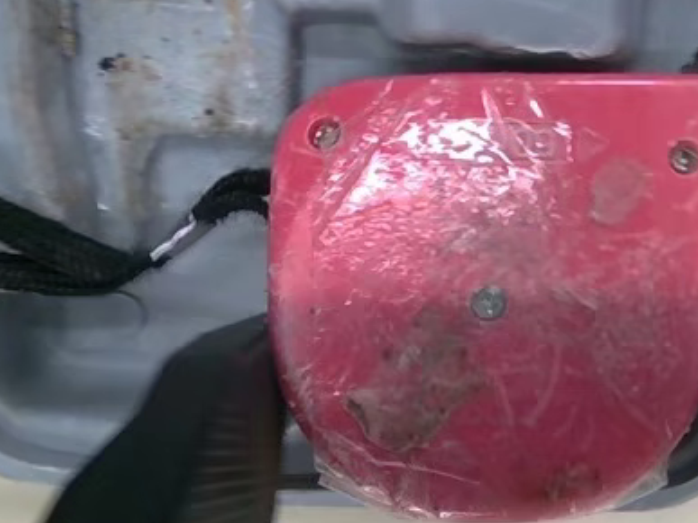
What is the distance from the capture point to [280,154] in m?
0.092

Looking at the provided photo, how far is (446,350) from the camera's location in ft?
0.286

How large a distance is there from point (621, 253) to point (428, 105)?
30 millimetres

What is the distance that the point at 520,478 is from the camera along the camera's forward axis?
0.280 feet

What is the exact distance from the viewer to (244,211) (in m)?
0.107

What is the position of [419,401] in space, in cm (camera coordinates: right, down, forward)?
(0.9, 1.7, 8.7)

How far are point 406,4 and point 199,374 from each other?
0.055m

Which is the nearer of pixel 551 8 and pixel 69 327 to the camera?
pixel 551 8

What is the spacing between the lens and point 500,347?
86 mm

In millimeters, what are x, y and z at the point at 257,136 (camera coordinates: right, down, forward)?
(-13, -19, 107)

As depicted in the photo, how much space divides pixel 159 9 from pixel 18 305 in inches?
1.94

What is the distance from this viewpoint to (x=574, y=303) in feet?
0.280

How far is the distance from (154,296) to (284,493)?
0.037 m

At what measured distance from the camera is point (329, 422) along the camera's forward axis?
89 mm

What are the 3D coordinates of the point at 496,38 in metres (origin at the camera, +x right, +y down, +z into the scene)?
(0.020, -0.030, 0.094)

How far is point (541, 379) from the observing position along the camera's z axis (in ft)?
0.281

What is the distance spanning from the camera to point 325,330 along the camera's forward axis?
0.293ft

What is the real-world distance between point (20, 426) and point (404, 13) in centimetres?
8.5

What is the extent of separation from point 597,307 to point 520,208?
0.016 meters

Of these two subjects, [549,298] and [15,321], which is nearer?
[549,298]

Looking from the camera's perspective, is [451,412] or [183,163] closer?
[451,412]
